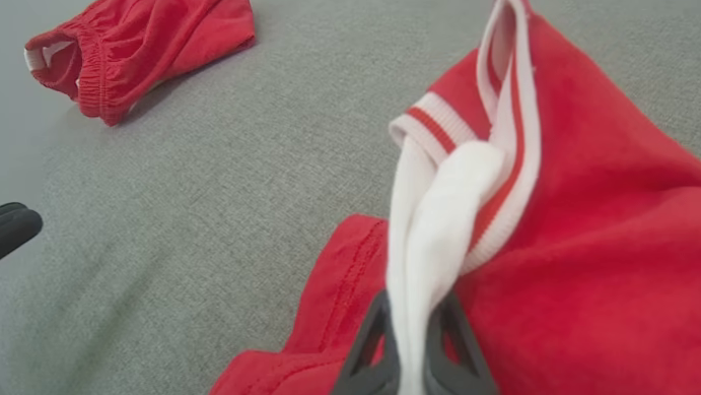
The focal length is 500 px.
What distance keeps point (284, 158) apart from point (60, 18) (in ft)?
2.824

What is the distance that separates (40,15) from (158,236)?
83.4 centimetres

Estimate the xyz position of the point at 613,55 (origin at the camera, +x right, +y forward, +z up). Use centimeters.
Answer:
(12.1, 22.2, 6.7)

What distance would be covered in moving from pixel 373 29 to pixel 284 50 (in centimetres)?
6.5

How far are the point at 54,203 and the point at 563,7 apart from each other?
33.2 centimetres

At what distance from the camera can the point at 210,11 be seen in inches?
15.45

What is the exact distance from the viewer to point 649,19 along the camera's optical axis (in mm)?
238

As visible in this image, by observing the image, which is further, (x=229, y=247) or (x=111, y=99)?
(x=111, y=99)

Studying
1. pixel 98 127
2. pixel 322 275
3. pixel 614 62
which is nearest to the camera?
pixel 322 275

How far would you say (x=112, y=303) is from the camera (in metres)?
0.252

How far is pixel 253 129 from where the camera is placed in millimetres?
292

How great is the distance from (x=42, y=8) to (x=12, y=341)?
80.8 centimetres

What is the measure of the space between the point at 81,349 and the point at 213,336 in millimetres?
84

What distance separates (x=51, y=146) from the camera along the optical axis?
1.363ft

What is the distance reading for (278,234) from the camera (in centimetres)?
22.4

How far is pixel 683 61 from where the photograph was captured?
0.203m

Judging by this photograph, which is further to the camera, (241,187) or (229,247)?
(241,187)

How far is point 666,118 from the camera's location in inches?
7.12

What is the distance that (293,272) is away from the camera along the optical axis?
0.673 ft

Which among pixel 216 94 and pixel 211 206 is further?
pixel 216 94

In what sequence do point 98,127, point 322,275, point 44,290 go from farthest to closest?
point 98,127 → point 44,290 → point 322,275

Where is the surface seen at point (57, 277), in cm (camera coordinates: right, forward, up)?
(-15.9, 29.3, -4.5)

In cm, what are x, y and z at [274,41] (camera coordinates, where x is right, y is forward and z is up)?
(-5.2, 37.5, 10.9)
